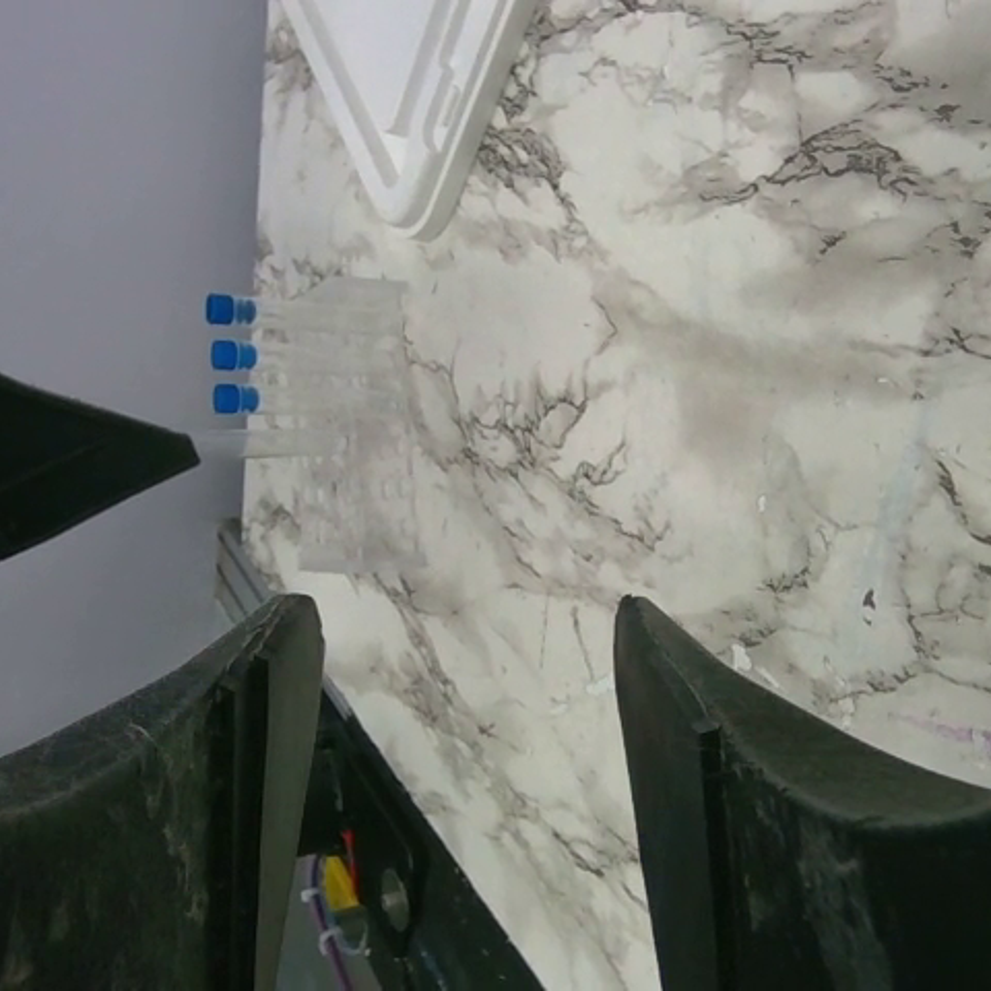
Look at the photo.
Q: Suppose a detector swapped the horizontal pixel positions of the blue cap @ 232,397 and the white lid @ 409,56, with x growing rightward. Would the x-value it gives the white lid @ 409,56 be too small or too large?
a. too large b. too small
A: b
Q: Treated as a south-up map, would the white lid @ 409,56 lie to the south of the blue cap @ 232,397?
a. no b. yes
A: b
Q: If you rotated this photo by 180 degrees, would the blue cap @ 232,397 be the lower of the two, compared with the white lid @ 409,56?
a. no b. yes
A: a
Q: If the white lid @ 409,56 is handed over to where the blue cap @ 232,397 sits, which way does it travel in the image, left or right?
a. left b. right
A: a
